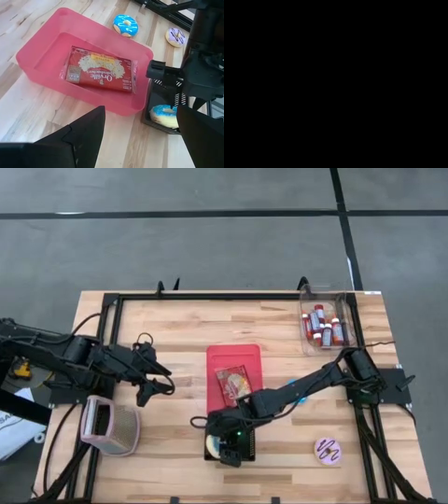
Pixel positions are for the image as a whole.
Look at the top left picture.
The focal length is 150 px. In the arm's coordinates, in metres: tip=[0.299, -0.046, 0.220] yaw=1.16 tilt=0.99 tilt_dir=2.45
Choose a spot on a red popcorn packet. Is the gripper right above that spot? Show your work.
Red popcorn packet: pixel (101, 75)
Where the gripper would land: (88, 157)
Offset right in the image ≈ 0.000 m
Offset up in the image ≈ 0.178 m
Image right, in the arm's axes = (cos(yaw), sin(yaw)) = (cos(1.16), sin(1.16)) = (0.399, 0.917)
Image up, in the arm's axes = (-sin(yaw), cos(yaw)) = (-0.917, 0.399)
Move = offset right × image right + offset up × image up = 0.000 × (0.399, 0.917) + 0.178 × (-0.917, 0.399) = (-0.163, 0.071) m
Goal = tip + move = (0.299, -0.046) + (-0.163, 0.071) = (0.136, 0.025) m
Distance to move = √((-0.163)² + 0.071²) = 0.178 m
Lined up (within 0.02 m)? 0.178 ≥ 0.02, so no
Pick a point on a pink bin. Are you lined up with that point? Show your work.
Pink bin: pixel (40, 57)
Where the gripper would land: (88, 157)
Offset right in the image ≈ -0.139 m
Offset up in the image ≈ 0.195 m
Image right, in the arm's axes = (cos(yaw), sin(yaw)) = (cos(1.16), sin(1.16)) = (0.399, 0.917)
Image up, in the arm's axes = (-sin(yaw), cos(yaw)) = (-0.917, 0.399)
Move = offset right × image right + offset up × image up = -0.139 × (0.399, 0.917) + 0.195 × (-0.917, 0.399) = (-0.234, -0.050) m
Goal = tip + move = (0.299, -0.046) + (-0.234, -0.050) = (0.065, -0.096) m
Distance to move = √((-0.234)² + (-0.050)²) = 0.239 m
Lined up (within 0.02 m)? 0.239 ≥ 0.02, so no
